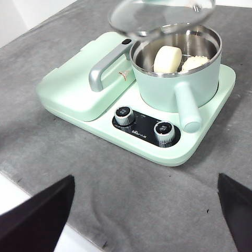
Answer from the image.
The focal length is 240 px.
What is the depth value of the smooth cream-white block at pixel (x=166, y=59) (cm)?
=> Around 41.8 cm.
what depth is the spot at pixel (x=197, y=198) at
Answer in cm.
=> Around 36.2 cm.
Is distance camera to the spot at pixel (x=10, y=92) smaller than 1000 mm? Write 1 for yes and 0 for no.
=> 1
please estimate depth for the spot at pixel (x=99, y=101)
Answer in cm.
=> Around 44.3 cm.
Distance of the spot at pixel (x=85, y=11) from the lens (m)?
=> Around 0.972 m.
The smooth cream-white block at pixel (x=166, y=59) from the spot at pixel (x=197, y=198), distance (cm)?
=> Around 24.3 cm.
